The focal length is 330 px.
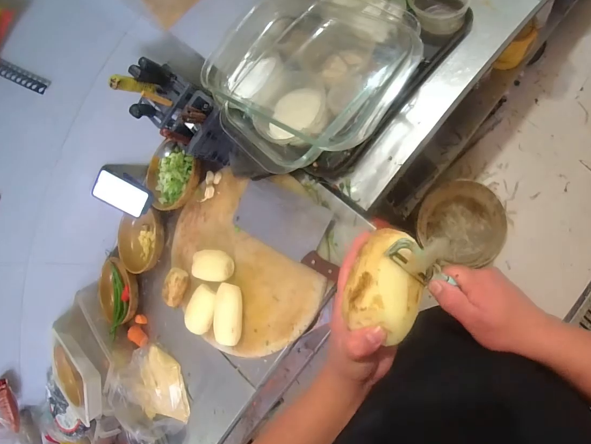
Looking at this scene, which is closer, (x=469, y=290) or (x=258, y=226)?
(x=469, y=290)

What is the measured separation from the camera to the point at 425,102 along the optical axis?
2.062 feet

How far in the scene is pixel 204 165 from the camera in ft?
2.657

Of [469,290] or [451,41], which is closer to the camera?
[469,290]

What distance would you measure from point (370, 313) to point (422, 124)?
497mm

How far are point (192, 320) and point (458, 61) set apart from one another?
2.732 ft

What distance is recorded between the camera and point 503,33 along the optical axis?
55.5 centimetres

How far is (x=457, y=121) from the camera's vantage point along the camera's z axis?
958 millimetres

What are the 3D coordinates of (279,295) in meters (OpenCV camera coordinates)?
(-0.036, 0.149, 0.677)

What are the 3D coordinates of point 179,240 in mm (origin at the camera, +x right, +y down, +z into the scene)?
(-304, 40, 820)

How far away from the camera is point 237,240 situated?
0.739 metres

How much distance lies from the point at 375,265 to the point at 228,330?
48.2 cm

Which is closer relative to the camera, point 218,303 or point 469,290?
point 469,290

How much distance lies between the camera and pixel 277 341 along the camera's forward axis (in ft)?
2.193

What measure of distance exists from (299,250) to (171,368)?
0.506 metres

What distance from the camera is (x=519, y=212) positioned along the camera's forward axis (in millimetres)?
1170

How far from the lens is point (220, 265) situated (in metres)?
0.707

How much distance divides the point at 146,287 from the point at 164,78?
22.24 inches

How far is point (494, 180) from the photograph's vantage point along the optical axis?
1.245 metres

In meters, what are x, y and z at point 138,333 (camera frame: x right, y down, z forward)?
(-0.493, 0.307, 0.874)

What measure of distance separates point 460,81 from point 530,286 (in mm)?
976
